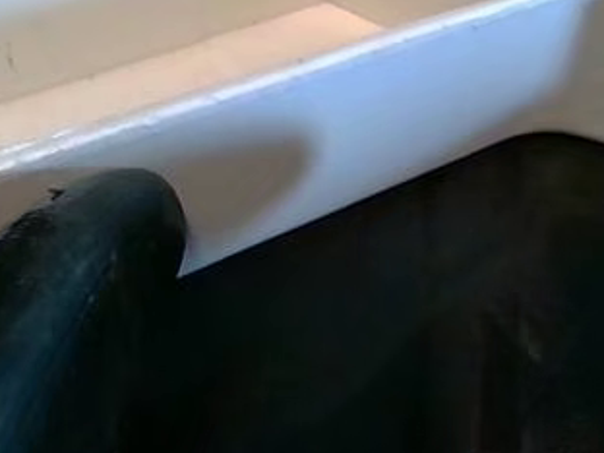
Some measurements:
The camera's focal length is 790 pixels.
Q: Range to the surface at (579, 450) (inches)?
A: About 4.4 inches.
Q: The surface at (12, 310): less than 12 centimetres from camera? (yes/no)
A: yes
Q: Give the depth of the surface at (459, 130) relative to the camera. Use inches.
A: The camera is 5.1 inches from the surface at (459, 130).
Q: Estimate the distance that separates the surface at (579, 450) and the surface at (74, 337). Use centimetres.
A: Estimated: 7.4 centimetres.
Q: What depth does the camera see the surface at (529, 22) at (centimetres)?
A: About 11.6 centimetres from the camera.
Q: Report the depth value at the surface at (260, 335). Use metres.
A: That's 0.125 metres.
